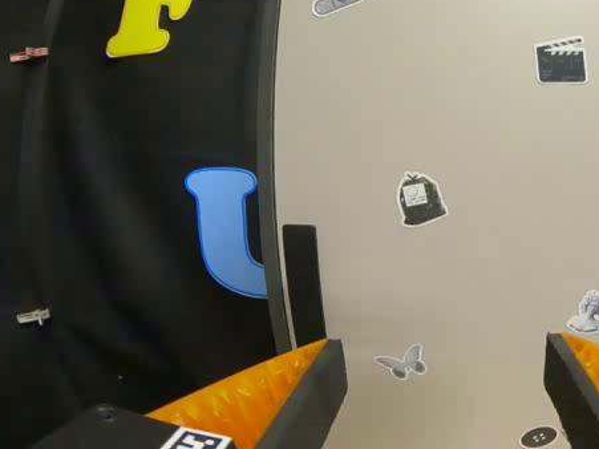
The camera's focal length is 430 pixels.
Question: Camera-to-point (340,445) range? A rough figure will do.
Answer: Roughly 428 millimetres.

Question: Give the depth of point (356,355) relative to the camera. A rough figure will do.
Answer: Looks like 388 millimetres.

Question: Could you check which is nearer to the camera, point (359,263) or point (221,230)?
Answer: Point (359,263) is closer.

Question: Estimate how far from the lens point (403,63) is. A rough figure will do.
Answer: Estimated at 322 millimetres.

Question: From this vantage point, how far off is point (486,158)? A rough figure will do.
Answer: Approximately 314 millimetres.

Question: Quick one: depth of point (203,166)? A rough figure will do.
Answer: It's 839 millimetres away.

Question: what is distance between point (340,445) and point (359,263)
A rough figure will do.
Answer: It's about 253 millimetres.

Question: How far from point (221,230) is point (403,63)? A rough figure will do.
Answer: Straight line: 583 millimetres.

